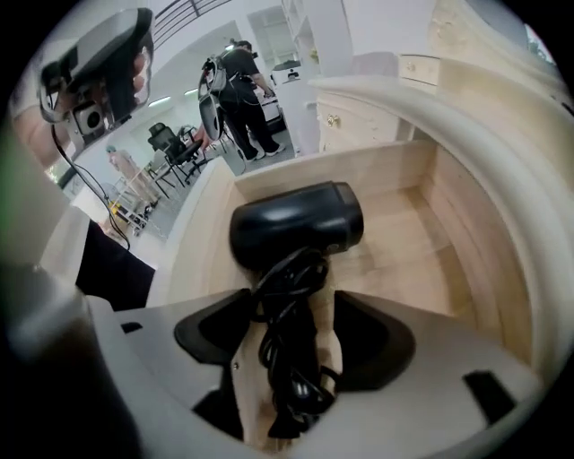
Prompt: Q: distance between point (295, 291) and the black hair dryer seen at (296, 225) in m? Number only.
Response: 0.05

Prompt: Are the camera and the black hair dryer seen at (296, 225) separated by more than 0.2 meters? (Y/N)
Response: N

Prompt: depth from camera for point (295, 291)
Use m. Number only.
Response: 0.10

Prompt: For the log: distance between point (282, 127) and point (283, 150) in m? Number only.
Response: 0.90

Prompt: Is the separation between point (252, 242) and the camera under 0.2 meters? (Y/N)
Response: Y

Prompt: What's the distance from my viewpoint to point (242, 151) in m? Number only.
Response: 1.57

